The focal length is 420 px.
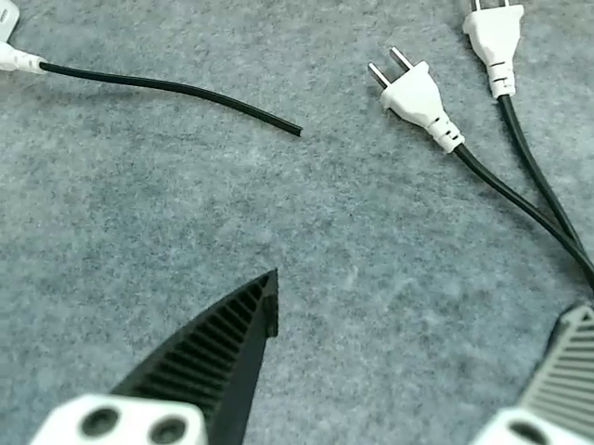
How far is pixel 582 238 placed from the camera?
17.1cm

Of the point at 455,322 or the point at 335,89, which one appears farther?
the point at 335,89

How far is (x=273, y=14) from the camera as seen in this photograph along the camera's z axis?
20.7 cm

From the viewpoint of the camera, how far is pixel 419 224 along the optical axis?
177mm

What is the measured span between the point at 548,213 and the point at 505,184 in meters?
0.020

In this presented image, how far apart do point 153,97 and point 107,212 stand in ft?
0.195

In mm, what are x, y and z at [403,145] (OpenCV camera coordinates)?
(47, -34, 186)

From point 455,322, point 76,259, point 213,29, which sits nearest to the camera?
point 455,322

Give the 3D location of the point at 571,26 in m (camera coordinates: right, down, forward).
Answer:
(0.127, -0.091, 0.193)

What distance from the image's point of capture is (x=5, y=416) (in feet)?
0.573

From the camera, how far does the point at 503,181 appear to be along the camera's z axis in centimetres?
17.9

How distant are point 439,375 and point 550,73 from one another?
14.1 centimetres

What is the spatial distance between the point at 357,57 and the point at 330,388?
148 mm

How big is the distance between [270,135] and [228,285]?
0.070 metres

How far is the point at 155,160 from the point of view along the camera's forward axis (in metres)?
0.195

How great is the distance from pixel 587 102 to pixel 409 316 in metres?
0.123

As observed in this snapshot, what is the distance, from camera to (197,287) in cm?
18.0

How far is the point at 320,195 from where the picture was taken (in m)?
0.184

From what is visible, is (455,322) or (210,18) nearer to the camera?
(455,322)

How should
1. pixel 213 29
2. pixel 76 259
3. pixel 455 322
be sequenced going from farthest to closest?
pixel 213 29, pixel 76 259, pixel 455 322

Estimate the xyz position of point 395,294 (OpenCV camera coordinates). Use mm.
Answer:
(41, 29, 172)

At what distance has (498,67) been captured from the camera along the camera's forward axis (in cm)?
18.4

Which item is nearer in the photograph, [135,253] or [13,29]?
[135,253]
